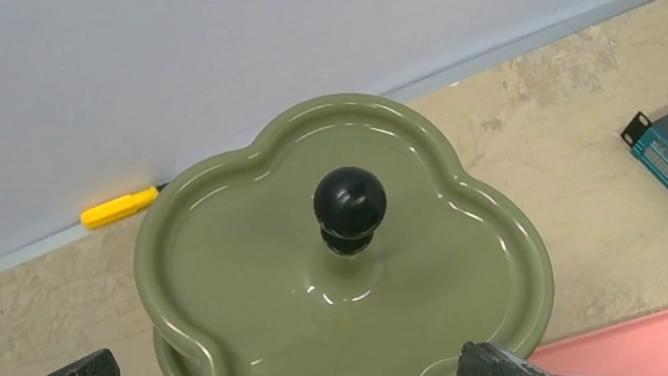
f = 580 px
Prompt: Not the length, the width: how wide is the black knob? No need to be exact.
Response: 28 mm

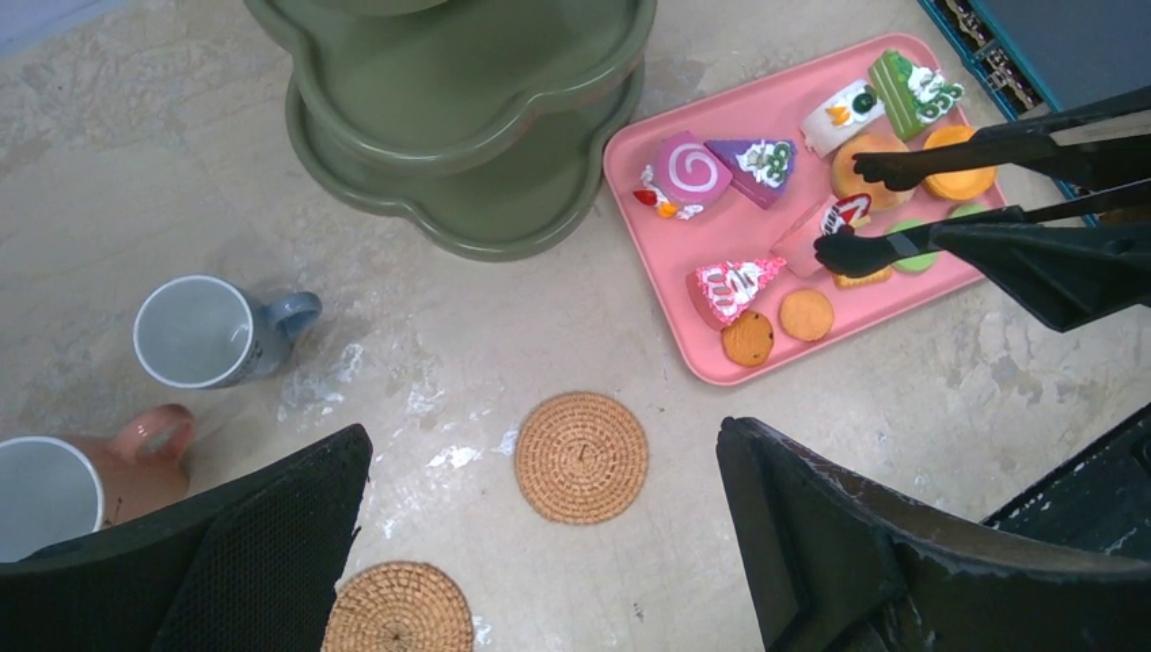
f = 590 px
Prompt: Not the length, the width: how wide is the grey-blue cup? No need to be exact.
Response: 65 mm

